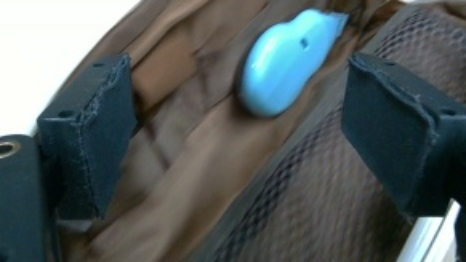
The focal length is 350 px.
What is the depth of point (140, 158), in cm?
15.4
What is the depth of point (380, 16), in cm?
19.7
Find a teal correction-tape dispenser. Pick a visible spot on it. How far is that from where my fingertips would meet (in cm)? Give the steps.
Where the fingertips would meet: at (231, 71), depth ≈ 10.8 cm
Teal correction-tape dispenser: at (292, 47), depth ≈ 18.5 cm
Ahead = object depth − fingertip depth = 18.5 − 10.8 = 7.7 cm
Right of the fingertips ≈ 3.6 cm
Down from the fingertips ≈ -1.6 cm
Total distance = √(ahead² + right² + down²) = √(7.7² + 3.6² + (-1.6)²) = 8.6 cm
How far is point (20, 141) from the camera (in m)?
0.071
